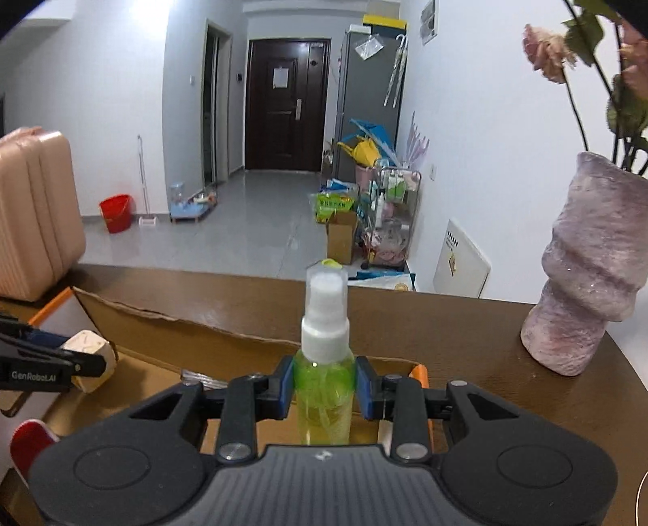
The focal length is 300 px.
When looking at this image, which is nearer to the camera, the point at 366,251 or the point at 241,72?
the point at 366,251

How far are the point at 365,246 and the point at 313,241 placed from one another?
0.448m

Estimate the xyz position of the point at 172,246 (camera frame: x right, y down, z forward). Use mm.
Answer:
(-1183, -337, 2115)

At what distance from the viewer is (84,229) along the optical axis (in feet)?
7.676

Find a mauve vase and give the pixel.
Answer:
(591, 275)

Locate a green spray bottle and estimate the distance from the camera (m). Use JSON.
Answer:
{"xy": [324, 389], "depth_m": 0.131}

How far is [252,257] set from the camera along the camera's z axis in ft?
6.650

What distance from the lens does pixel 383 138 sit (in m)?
2.090

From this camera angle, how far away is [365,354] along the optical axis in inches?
11.60

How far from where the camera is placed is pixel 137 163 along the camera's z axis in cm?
213.5

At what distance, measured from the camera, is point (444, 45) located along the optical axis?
1.143 meters

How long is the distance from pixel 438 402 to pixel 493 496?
51 mm

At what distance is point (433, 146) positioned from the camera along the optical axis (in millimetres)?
1450

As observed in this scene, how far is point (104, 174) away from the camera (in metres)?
2.151

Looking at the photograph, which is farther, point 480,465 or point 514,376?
point 514,376

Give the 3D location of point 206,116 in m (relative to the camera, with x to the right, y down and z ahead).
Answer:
(-1.363, -1.990, 2.852)

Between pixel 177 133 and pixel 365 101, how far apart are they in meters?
1.738

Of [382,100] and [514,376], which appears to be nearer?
[514,376]

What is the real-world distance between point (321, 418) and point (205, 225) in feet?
8.551
